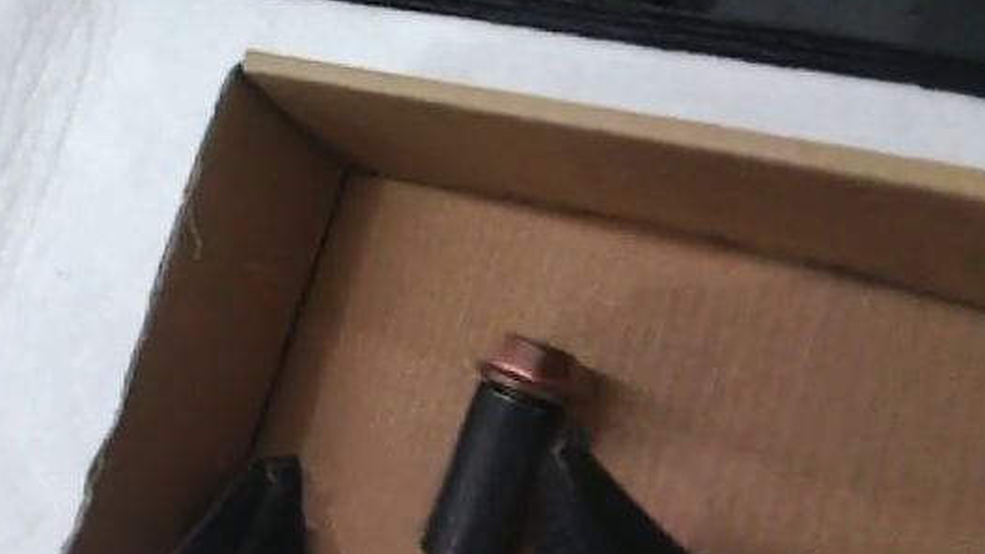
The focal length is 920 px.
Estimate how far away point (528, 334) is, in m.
0.21
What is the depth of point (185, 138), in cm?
26.2
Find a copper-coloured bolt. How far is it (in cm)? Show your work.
Pixel: (515, 413)
Edges: (434, 512), (517, 539)
Apparent span = sqrt((517 - 434)^2 + (539 - 512)^2) = 87 px
True span: about 1.8 cm
Depth = focal length * true span / apparent span = 920 * 1.8 / 87 = 19.0 cm
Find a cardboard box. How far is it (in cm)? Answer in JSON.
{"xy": [780, 301], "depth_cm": 19.1}
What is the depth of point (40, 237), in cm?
27.2
